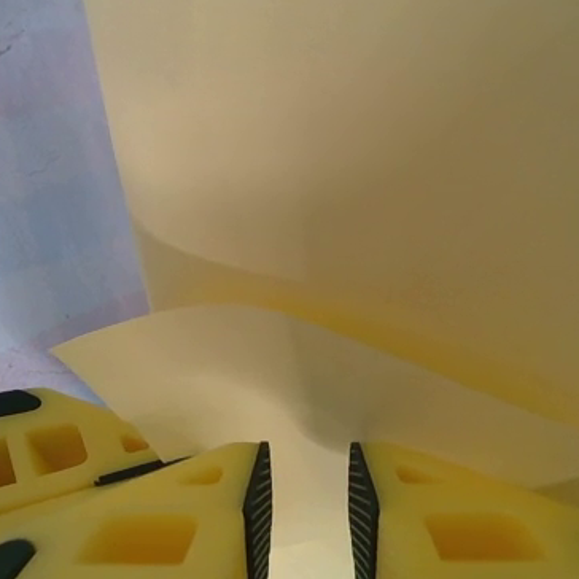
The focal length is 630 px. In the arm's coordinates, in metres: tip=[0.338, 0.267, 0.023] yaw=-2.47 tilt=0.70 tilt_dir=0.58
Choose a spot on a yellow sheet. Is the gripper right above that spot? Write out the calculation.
Yellow sheet: pixel (463, 115)
Where the gripper would land: (341, 445)
Gap right in the picture ~ 0.014 m
Gap up in the picture ~ 0.053 m
Picture right, in the arm's axes = (cos(yaw), sin(yaw)) = (cos(-2.47), sin(-2.47)) = (-0.783, -0.622)
Picture up, in the arm's axes = (-sin(yaw), cos(yaw)) = (0.622, -0.783)
Move = gap right * picture right + gap up * picture up = 0.014 * (-0.783, -0.622) + 0.053 * (0.622, -0.783) = (0.022, -0.050) m
Target = tip + move = (0.338, 0.267) + (0.022, -0.050) = (0.360, 0.217) m
Length of the move = sqrt(0.022**2 + (-0.050)**2) = 0.055 m
Lined up (within 0.02 m)? 0.055 >= 0.02, so no
